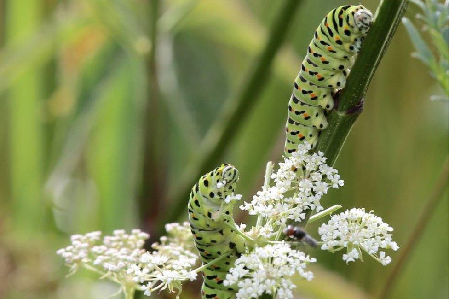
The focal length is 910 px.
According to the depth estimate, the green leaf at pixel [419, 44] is 19.6 cm from the camera.
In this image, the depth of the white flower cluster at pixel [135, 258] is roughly 20.9 cm.
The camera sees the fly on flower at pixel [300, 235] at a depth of 18.9 cm.
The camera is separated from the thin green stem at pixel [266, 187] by 19.8 cm.
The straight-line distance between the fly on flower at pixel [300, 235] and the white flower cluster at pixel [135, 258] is 4.2 cm.
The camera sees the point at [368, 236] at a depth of 19.4 cm.
